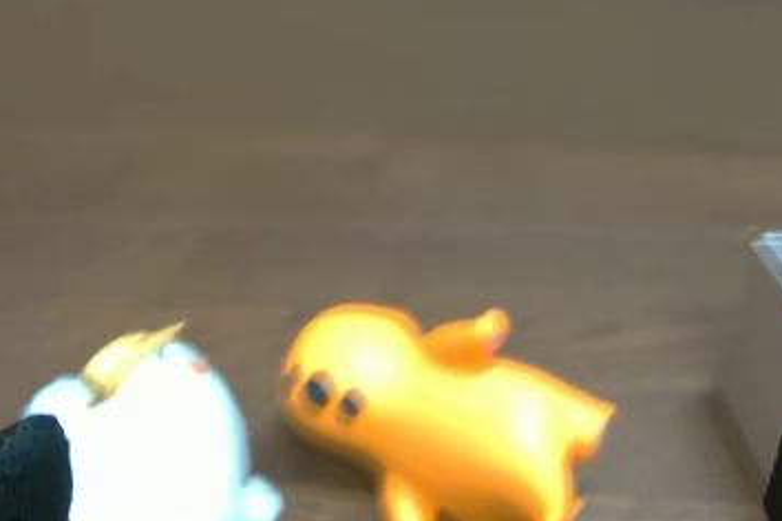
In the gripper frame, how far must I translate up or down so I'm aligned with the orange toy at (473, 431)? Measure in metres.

It's 0.121 m down.

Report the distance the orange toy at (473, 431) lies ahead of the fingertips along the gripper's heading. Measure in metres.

It's 0.129 m.

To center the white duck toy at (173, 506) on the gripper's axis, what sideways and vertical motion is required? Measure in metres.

Shift 0.080 m left and 0.117 m down.

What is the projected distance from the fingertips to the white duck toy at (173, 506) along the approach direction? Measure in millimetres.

I'd say 90 mm.

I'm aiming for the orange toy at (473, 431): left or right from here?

The orange toy at (473, 431)? right.

